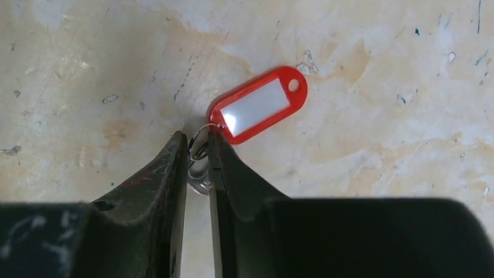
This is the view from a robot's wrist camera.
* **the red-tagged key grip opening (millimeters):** 23
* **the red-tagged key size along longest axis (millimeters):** 45
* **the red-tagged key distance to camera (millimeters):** 156
